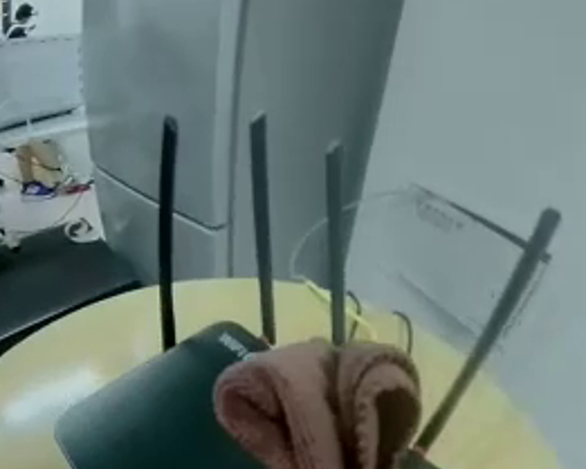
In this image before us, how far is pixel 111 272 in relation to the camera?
798 millimetres

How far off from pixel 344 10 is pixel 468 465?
2.584ft

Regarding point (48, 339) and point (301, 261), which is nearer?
point (48, 339)

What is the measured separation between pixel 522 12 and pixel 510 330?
52.6cm

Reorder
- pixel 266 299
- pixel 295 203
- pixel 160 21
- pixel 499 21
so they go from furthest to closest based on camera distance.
1. pixel 295 203
2. pixel 160 21
3. pixel 499 21
4. pixel 266 299

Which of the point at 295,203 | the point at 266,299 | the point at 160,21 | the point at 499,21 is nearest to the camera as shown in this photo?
the point at 266,299

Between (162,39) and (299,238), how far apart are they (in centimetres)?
54.0

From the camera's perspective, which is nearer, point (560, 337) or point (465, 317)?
point (560, 337)

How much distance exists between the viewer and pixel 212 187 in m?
0.58

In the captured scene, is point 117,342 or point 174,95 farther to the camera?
point 174,95

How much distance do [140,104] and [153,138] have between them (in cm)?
7.5

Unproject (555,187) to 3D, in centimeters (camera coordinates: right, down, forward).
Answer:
(38.7, -8.7, 42.2)

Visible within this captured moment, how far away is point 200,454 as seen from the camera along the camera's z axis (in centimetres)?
18.5

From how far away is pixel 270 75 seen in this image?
0.58 meters

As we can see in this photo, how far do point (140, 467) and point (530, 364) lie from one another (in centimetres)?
61.5

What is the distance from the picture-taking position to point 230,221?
25.41 inches

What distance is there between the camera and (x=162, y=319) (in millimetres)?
271

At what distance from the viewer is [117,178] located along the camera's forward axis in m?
0.78

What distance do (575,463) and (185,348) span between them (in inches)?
28.60

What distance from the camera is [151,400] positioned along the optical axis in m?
0.22

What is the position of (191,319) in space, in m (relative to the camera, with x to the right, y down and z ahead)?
(-0.113, 0.091, 0.363)

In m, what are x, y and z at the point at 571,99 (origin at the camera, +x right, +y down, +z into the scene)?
(0.383, -0.212, 0.382)

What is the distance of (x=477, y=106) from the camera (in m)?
0.50
